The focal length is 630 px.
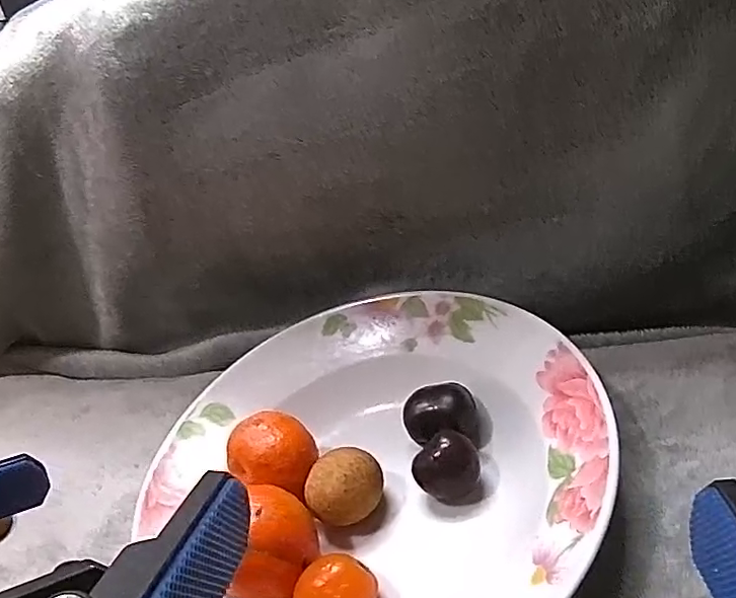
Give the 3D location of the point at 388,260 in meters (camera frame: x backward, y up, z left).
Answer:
(-0.271, 0.016, -0.009)

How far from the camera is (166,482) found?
23.5 cm

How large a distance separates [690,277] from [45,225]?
33.0cm

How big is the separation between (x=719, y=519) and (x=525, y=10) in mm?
163

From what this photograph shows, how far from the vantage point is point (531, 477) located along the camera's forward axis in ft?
0.640

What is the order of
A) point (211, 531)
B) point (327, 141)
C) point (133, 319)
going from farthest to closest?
point (133, 319) → point (327, 141) → point (211, 531)

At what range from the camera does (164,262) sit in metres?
0.298

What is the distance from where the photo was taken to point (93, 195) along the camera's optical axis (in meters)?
0.286

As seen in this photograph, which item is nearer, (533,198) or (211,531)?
(211,531)

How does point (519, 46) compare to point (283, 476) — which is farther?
point (283, 476)

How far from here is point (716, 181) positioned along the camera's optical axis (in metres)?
0.197

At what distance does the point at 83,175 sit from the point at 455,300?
19.3 centimetres

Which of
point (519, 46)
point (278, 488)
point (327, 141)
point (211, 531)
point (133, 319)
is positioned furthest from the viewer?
point (133, 319)

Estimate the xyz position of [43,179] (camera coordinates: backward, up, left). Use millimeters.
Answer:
(-302, 64, 178)

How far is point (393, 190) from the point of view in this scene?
0.244 meters

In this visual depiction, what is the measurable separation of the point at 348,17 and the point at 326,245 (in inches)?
4.01

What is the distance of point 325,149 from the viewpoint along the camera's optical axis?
23.8 centimetres

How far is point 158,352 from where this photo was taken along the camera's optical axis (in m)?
0.364

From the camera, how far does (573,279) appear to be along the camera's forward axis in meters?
0.244

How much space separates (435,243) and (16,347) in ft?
1.101

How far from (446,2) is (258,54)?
74 mm

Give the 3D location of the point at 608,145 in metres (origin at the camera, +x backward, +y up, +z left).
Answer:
(-0.205, 0.055, -0.084)

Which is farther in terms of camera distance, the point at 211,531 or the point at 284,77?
the point at 284,77
